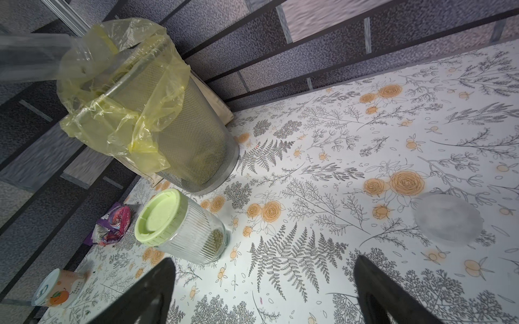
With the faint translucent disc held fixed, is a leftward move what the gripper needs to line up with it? Nope.
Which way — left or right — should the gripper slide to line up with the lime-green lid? Left.
